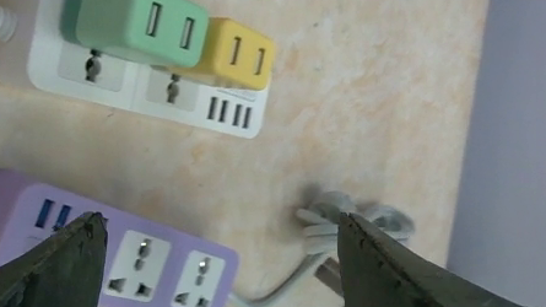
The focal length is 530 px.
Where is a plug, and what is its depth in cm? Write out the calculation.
Position in the image: (239, 50)
Edge pixels: (219, 85), (240, 24)
Apparent size = √((240 - 219)² + (85 - 24)²) = 65 px
Real size ≈ 2.8 cm
Depth = focal length · real size / apparent size = 530 · 2.8 / 65 = 22.8 cm
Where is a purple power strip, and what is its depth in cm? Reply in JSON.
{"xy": [171, 272], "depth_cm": 28.9}
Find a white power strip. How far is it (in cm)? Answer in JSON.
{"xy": [44, 63], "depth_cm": 21.6}
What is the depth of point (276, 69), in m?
0.381
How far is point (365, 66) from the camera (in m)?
0.475
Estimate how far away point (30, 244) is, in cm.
22.5
